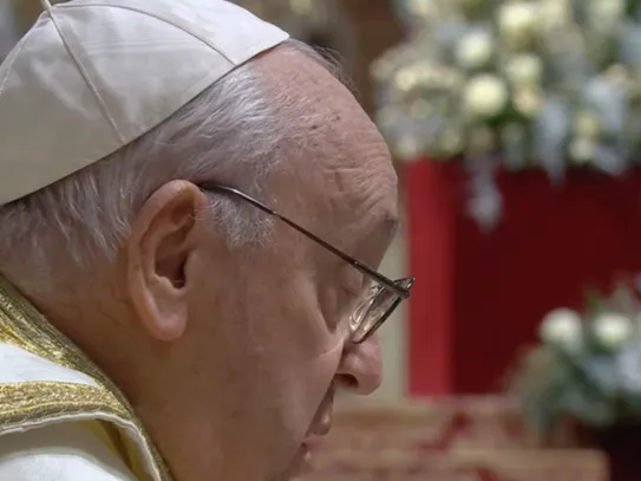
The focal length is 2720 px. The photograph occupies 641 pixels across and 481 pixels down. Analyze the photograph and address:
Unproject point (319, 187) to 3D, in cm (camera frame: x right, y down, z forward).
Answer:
(0, -5, 260)

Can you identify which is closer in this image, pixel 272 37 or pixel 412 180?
pixel 272 37

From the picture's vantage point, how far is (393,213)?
9.07 ft

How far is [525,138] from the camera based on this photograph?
6574mm

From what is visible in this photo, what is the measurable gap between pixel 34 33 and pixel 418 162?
403cm

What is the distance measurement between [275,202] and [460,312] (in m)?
4.04

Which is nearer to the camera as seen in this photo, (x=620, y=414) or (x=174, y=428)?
(x=174, y=428)

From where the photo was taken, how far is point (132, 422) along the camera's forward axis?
7.67 ft

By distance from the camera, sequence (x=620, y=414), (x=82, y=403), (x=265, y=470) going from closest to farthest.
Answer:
(x=82, y=403), (x=265, y=470), (x=620, y=414)

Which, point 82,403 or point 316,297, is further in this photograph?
point 316,297

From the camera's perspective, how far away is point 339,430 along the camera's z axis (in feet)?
20.7

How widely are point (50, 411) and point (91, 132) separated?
1.39 feet

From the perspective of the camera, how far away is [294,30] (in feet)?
28.3

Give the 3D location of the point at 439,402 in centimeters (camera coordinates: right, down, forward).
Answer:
(28, 38, 634)

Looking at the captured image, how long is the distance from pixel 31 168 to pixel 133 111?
12 centimetres

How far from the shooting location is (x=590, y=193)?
6.39m

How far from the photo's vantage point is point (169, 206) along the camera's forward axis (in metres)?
2.45

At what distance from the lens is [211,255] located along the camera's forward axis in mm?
2509

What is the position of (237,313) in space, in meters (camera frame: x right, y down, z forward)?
(-0.08, 0.07, 2.53)

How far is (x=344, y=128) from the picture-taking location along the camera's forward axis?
2.65 metres

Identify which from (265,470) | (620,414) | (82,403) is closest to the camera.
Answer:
(82,403)

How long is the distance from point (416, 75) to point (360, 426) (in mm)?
1047

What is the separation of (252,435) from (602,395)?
11.3 ft
